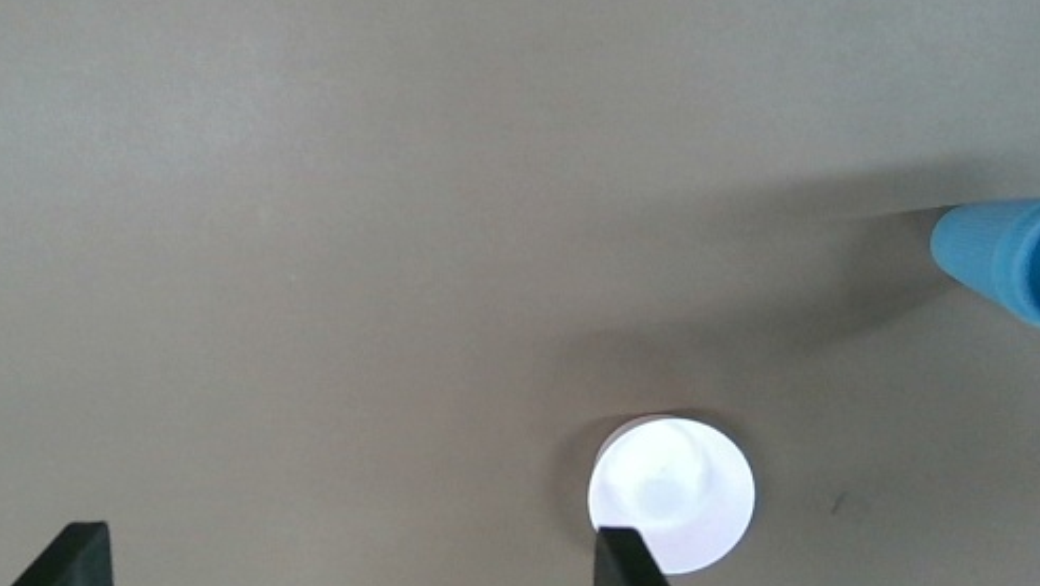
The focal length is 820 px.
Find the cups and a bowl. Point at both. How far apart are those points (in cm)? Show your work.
Cups: at (1011, 257), depth ≈ 48.8 cm
Bowl: at (673, 496), depth ≈ 62.8 cm
Gap across the image ≈ 24.1 cm
Depth gap = 62.8 − 48.8 = 14.0 cm
Distance = √(gap across the image² + depth gap²) = √(24.1² + 14.0²) = 27.9 cm
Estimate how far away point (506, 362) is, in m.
0.62
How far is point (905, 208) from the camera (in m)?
0.59
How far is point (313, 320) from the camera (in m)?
0.63
